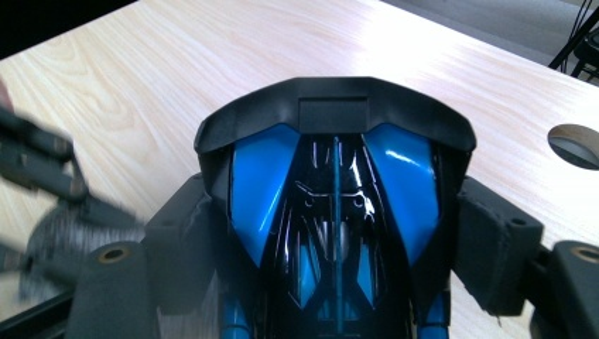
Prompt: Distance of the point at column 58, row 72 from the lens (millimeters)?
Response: 366 mm.

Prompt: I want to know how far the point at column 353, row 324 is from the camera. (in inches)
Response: 3.1 in.

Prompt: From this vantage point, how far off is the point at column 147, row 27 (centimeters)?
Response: 40.9 cm.

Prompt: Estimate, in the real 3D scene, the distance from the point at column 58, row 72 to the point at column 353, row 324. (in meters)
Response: 0.446 m.

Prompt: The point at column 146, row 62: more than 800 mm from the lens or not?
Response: No.

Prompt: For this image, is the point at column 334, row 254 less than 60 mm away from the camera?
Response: No.

